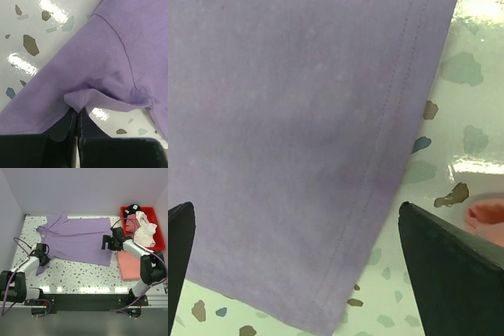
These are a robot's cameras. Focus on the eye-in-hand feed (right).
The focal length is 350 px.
Measured from the camera, the closer of the spot at 225,169 and the spot at 421,248 is the spot at 421,248.
The camera is separated from the spot at 240,152 by 20.5 centimetres.
Between the spot at 500,99 and the spot at 291,201, the nearer to the camera turns out to be the spot at 500,99.
The hem seen at 382,172 is at a depth of 19.5 centimetres.
